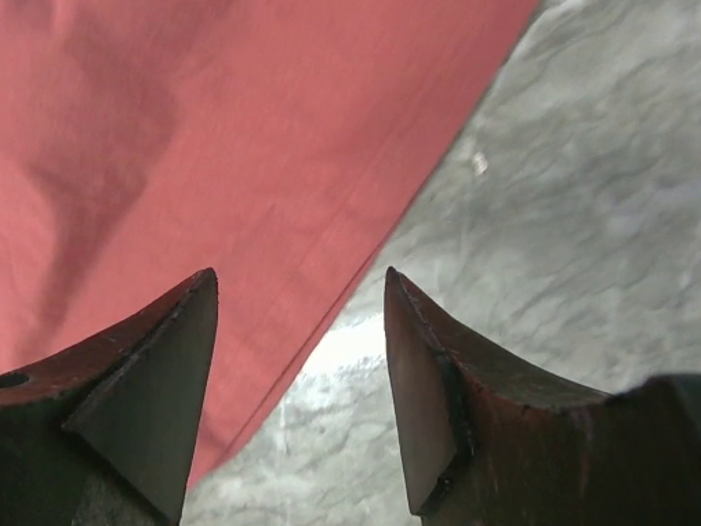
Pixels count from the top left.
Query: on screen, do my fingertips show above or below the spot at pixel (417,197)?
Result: below
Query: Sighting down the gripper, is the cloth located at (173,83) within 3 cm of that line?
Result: nope
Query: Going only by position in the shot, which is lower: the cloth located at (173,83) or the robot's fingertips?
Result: the robot's fingertips
